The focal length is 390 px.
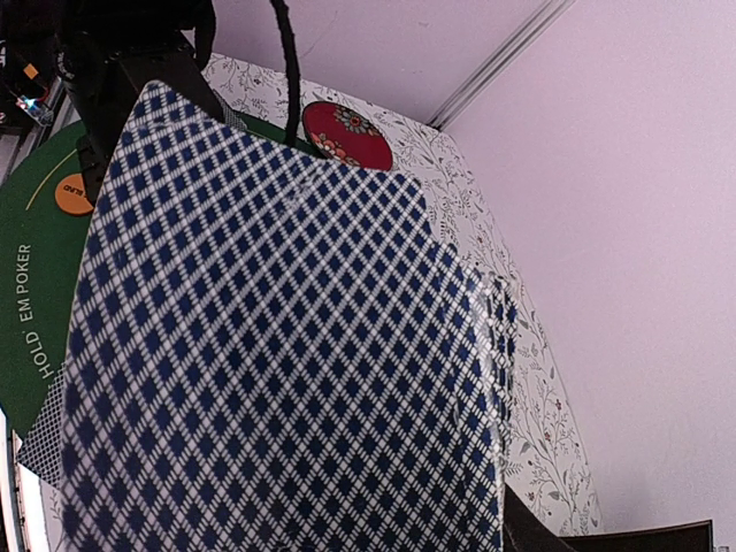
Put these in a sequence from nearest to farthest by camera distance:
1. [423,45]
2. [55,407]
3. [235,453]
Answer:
1. [235,453]
2. [55,407]
3. [423,45]

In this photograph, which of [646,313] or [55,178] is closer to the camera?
[55,178]

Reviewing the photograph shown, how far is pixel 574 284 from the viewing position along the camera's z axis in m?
0.600

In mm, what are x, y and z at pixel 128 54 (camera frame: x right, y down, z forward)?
(-107, -96, 131)

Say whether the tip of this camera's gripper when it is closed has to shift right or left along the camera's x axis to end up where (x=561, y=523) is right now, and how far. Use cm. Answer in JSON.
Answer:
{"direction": "right", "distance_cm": 27.1}

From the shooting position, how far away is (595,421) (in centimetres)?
54.1

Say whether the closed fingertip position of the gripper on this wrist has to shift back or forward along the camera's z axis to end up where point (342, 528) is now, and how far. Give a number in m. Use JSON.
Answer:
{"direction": "back", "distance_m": 0.046}

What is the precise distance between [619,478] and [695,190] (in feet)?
1.538

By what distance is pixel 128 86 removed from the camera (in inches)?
5.09

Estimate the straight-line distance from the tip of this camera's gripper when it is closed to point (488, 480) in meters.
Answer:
0.045

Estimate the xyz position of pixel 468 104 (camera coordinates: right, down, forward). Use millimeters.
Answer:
(220, -379, 801)

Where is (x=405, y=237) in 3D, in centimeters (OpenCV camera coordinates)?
(0.7, -0.7, 7.4)

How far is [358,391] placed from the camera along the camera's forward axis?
58 mm

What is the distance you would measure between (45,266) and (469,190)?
0.693 metres

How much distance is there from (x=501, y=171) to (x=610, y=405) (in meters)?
0.479

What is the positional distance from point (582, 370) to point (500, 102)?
54.8 cm

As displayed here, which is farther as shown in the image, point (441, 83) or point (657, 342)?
point (441, 83)

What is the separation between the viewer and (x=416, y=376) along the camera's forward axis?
0.202 ft

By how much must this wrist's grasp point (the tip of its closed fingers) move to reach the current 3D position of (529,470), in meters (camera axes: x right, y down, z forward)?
(0.212, 0.211, 0.355)

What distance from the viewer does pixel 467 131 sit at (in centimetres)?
80.4

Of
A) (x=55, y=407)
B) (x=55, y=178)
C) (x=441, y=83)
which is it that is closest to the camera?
(x=55, y=407)

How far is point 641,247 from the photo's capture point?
1.674ft

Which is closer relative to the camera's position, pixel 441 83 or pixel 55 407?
pixel 55 407

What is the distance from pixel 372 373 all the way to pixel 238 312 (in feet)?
0.073

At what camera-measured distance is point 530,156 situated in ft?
2.226

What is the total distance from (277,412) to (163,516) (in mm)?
21

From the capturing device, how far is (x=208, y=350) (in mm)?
48
